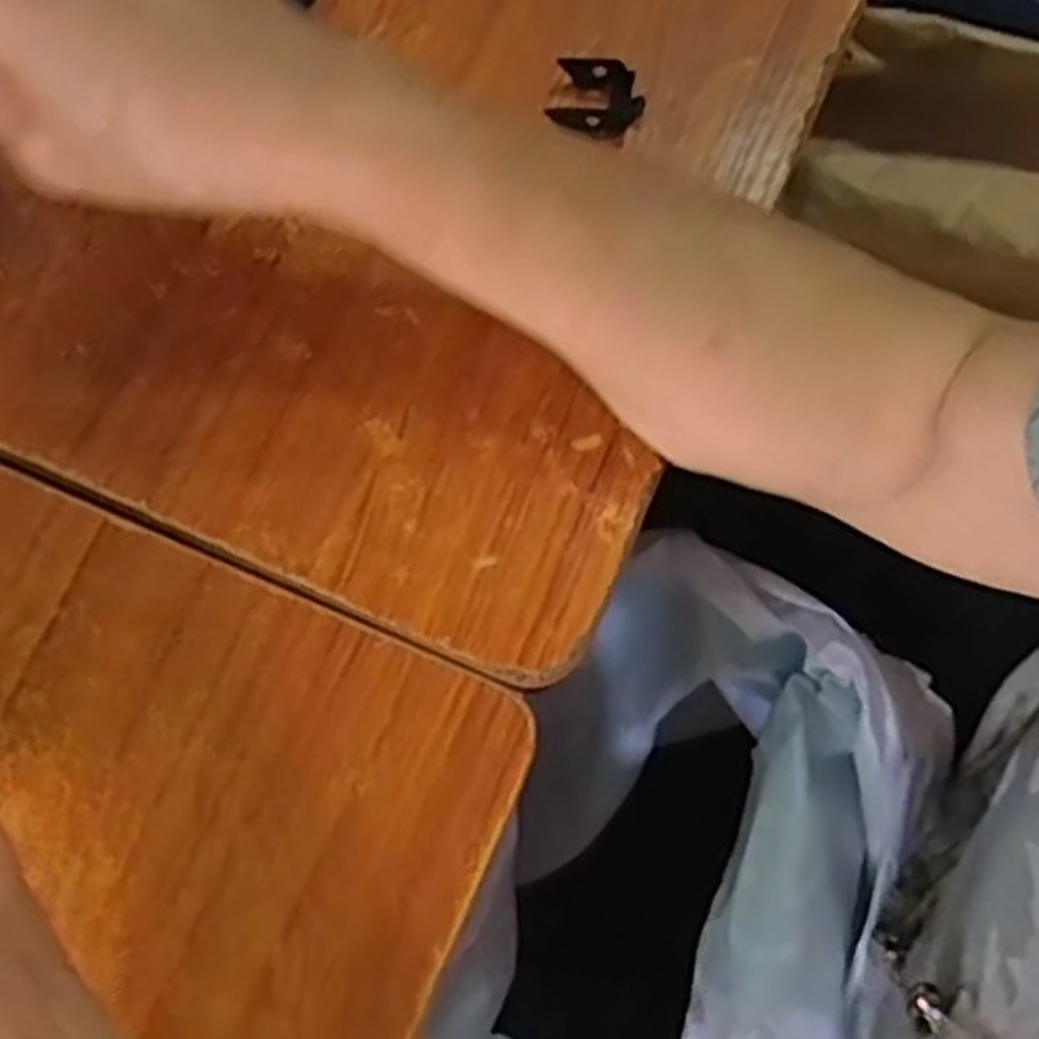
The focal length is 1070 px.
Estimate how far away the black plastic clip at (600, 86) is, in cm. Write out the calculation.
Edge pixels: (544, 109), (644, 109)
Real size ≈ 3.6 cm
Apparent size = 644 − 544 = 100 px
Distance = focal length × real size / apparent size = 1070 × 3.6 / 100 = 38.5 cm
